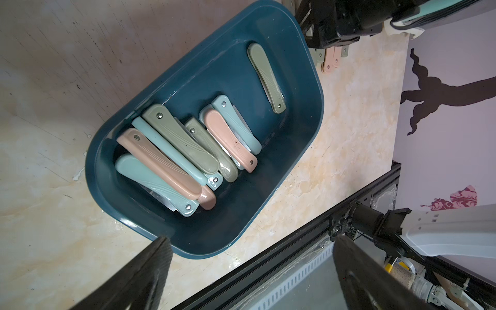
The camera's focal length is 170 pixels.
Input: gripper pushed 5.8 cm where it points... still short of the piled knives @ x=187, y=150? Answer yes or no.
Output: Yes.
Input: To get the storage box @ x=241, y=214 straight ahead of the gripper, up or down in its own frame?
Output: Down.
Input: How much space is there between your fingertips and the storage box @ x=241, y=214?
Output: About 11.0 cm.
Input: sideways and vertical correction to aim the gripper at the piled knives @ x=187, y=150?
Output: Left by 6.5 cm, then up by 0.5 cm.
